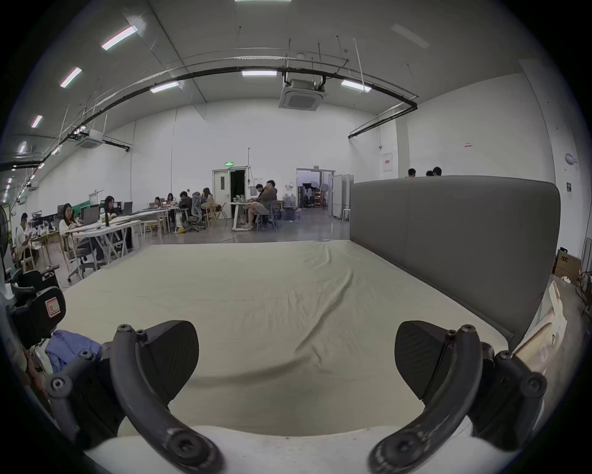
What's the distance from my viewpoint to the point at 310,158 in feet? Round it. Answer in a sentence.
The depth of the point at 310,158 is 23 ft.
